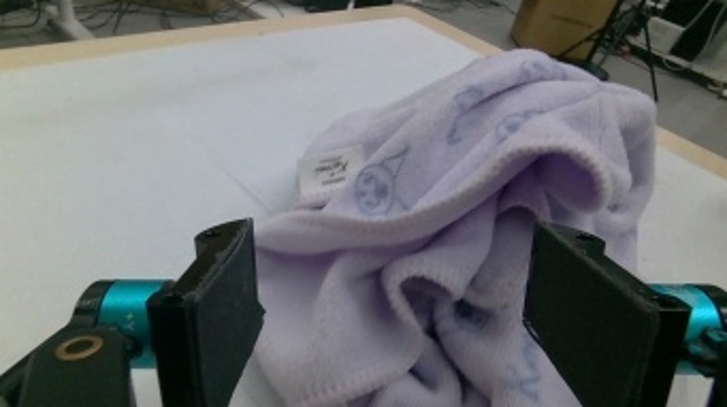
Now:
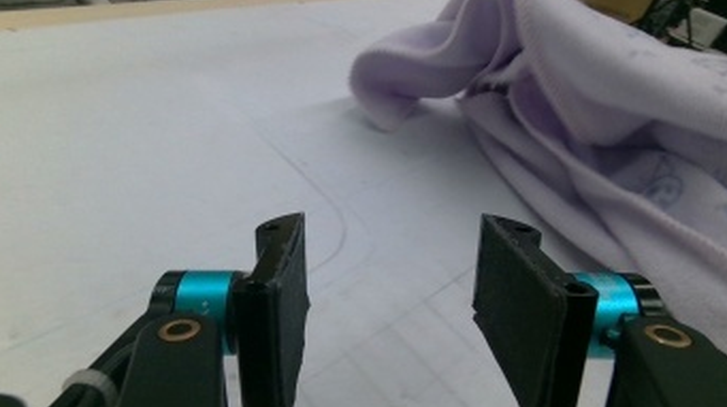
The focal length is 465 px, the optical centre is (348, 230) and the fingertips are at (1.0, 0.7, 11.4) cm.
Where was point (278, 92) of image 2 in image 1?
[237, 125]
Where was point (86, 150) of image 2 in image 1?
[56, 187]
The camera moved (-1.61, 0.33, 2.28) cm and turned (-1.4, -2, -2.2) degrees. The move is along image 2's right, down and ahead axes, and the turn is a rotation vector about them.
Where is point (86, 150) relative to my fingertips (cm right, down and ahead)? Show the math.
In image 1: (56, 187)
Lens distortion: small
With the camera's turn undone = (56, 187) rotated by (1.4, 2, 2.2) degrees = (79, 166)
Disparity in y = 166 - 150 = 16 px
Pixels from centre = 166 - 230 = -64 px
Depth = (focal length * move down - pixels from centre * move ahead) / disparity = (465 * 0.33 - (-64) * 2.28) / 16 = (153.45 - (-145.92)) / 16 = 299.37 / 16 = 18.7 cm
Right of the camera = (x - centre x) * depth / focal length = (86 - 348) * 18.7 / 465 = -10.5 cm
Down from the camera = (y - centre y) * depth / focal length = (150 - 230) * 18.7 / 465 = -3.2 cm
From the fingertips = (right, down, depth) - fingertips = (-10.5, -3.2, 18.7) - (1.0, 0.7, 11.4) = (-11.5, -3.9, 7.3) cm
If I closed now, would that point be between the fingertips? no
